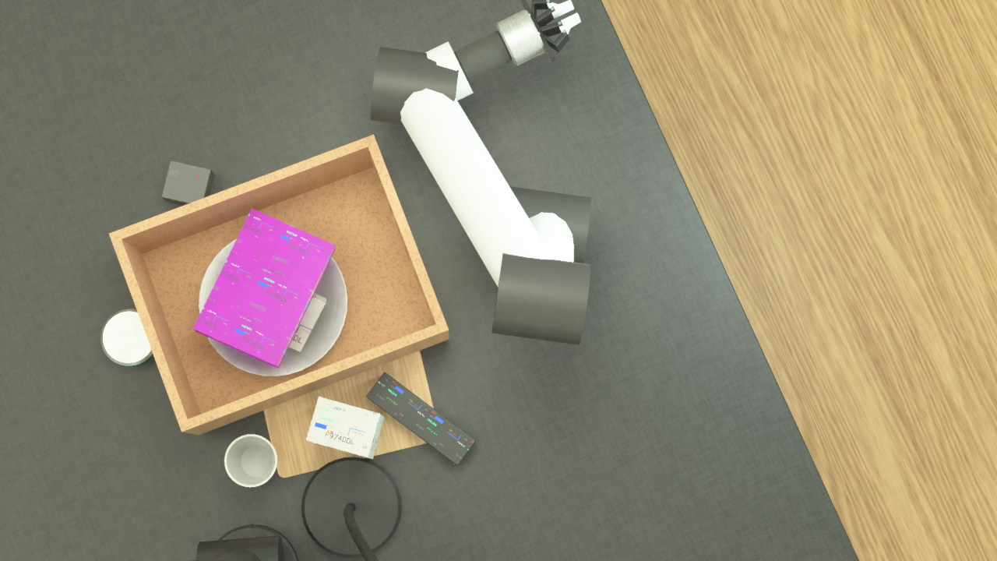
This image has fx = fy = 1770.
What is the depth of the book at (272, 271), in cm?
258.3
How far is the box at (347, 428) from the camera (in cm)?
246.3
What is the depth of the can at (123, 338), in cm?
265.5
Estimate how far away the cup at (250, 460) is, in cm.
262.1
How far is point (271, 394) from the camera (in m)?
2.484
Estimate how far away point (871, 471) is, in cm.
357.1
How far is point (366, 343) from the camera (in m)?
2.663
